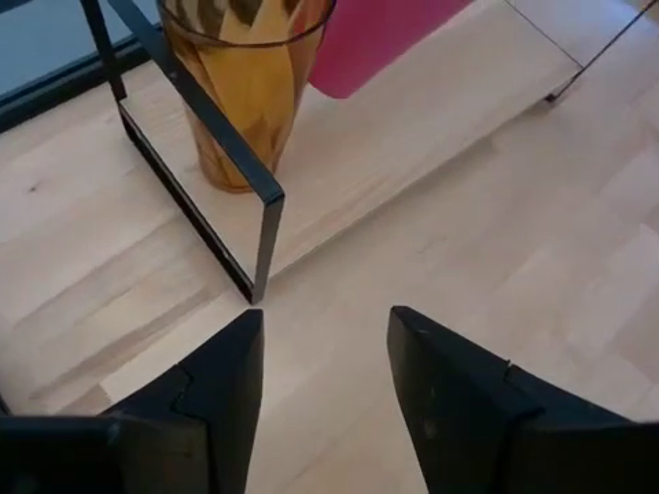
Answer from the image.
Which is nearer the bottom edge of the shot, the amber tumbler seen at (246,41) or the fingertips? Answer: the fingertips
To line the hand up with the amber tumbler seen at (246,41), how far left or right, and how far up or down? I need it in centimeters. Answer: left: 2.4 cm; up: 7.6 cm
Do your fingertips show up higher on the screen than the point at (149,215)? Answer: no
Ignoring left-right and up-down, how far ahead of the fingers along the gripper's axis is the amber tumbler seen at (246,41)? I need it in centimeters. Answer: 12.3 cm
